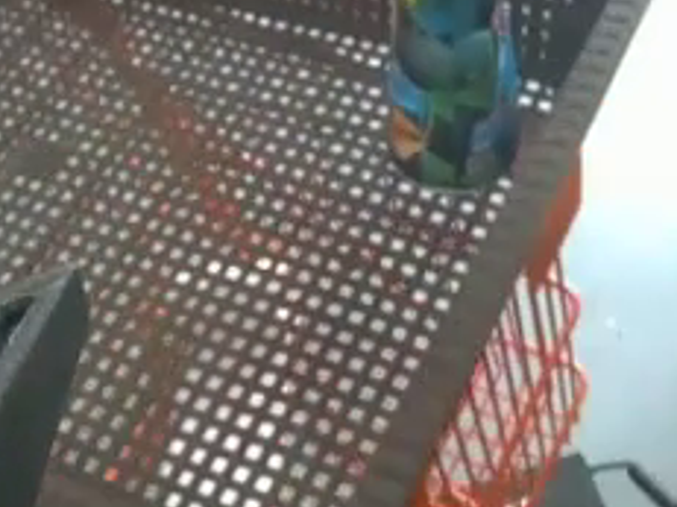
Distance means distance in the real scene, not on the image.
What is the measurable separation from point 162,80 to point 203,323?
17.1 centimetres

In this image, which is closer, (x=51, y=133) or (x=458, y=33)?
(x=458, y=33)

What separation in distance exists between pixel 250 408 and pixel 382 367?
6.0 centimetres

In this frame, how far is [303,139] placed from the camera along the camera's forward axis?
1.678 feet

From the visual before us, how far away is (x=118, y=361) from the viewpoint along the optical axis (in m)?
0.440

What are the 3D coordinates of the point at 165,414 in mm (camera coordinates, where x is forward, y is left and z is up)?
(421, 76, -71)

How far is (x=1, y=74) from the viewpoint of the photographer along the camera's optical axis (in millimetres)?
578

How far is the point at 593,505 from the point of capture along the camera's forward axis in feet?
4.088

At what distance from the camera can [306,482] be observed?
39.3cm

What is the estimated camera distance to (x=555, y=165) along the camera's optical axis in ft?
1.207

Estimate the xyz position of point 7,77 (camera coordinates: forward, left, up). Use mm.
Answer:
(576, 190, 100)

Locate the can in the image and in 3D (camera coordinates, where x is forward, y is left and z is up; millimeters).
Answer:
(452, 4), at (367, -43, 92)

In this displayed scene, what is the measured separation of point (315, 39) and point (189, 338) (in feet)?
0.675

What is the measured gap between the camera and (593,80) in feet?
1.292

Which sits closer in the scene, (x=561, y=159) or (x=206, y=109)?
(x=561, y=159)

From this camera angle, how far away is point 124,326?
1.485 ft

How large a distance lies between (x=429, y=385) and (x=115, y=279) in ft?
0.701
